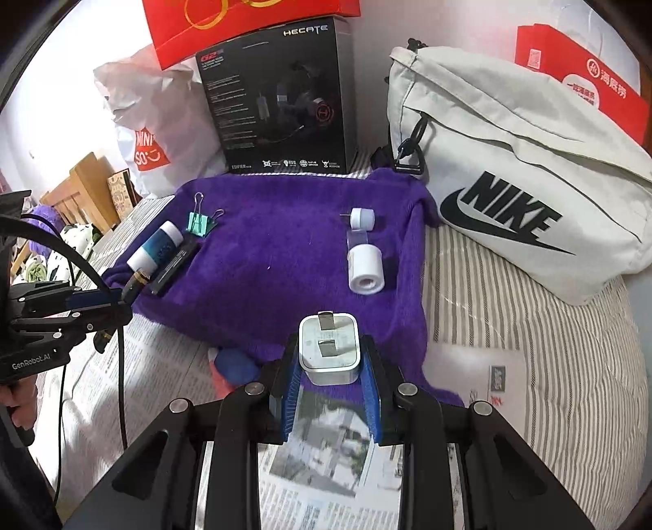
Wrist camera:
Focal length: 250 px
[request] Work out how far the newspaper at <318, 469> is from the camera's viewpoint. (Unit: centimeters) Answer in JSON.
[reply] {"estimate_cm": 13.0}
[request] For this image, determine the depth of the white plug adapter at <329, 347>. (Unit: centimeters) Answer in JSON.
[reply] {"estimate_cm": 10.4}
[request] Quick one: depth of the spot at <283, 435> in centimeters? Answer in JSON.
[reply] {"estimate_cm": 6.6}
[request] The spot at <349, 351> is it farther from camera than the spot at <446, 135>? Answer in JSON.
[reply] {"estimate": false}
